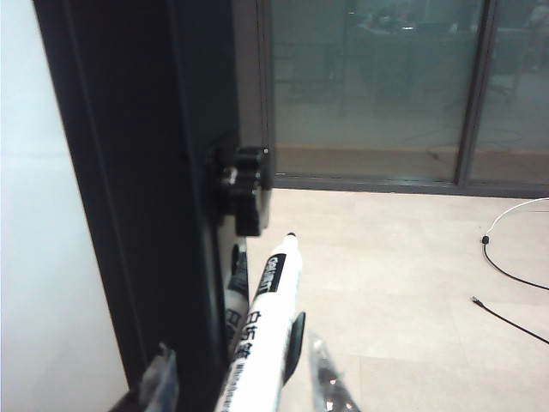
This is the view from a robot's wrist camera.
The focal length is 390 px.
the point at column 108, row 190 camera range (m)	0.09
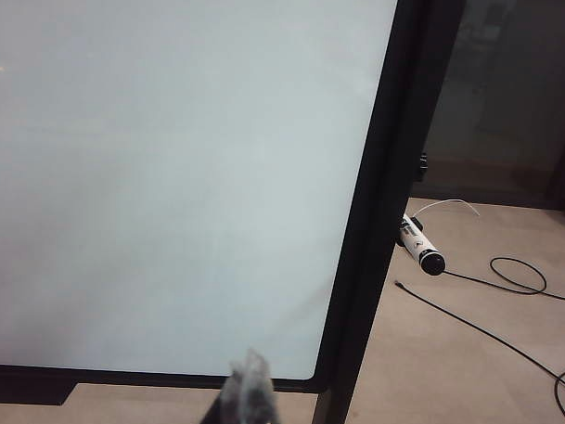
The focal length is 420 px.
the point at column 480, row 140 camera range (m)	2.58
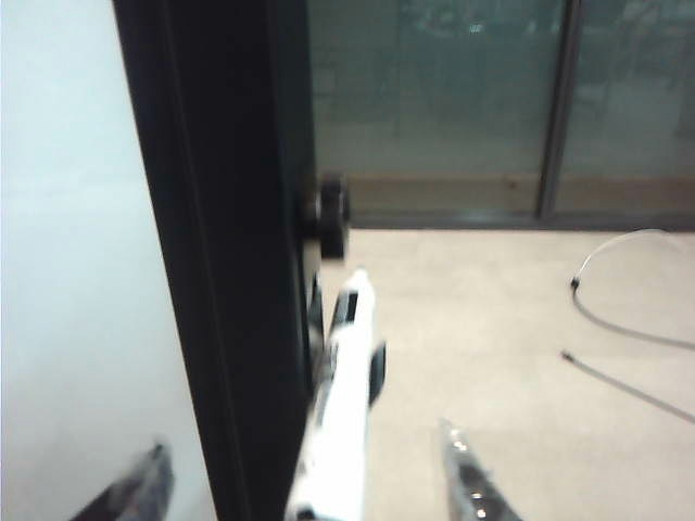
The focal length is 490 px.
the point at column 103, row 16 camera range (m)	0.11
